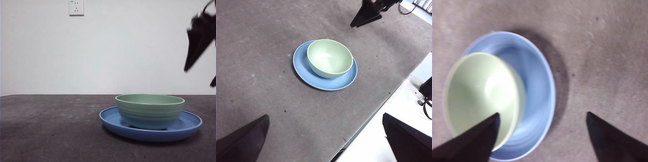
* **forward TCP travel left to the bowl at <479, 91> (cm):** 14.1
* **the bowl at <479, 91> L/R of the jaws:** left
